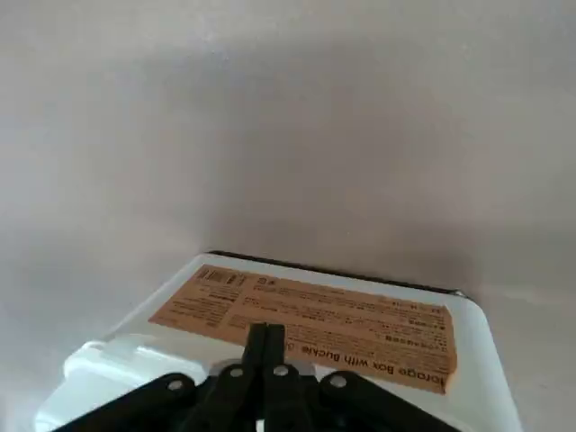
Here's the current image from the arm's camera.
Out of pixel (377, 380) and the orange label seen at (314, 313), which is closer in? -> Pixel (377, 380).
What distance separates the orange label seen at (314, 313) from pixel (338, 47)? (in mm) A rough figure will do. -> 140 mm.
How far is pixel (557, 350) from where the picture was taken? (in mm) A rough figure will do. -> 210 mm.
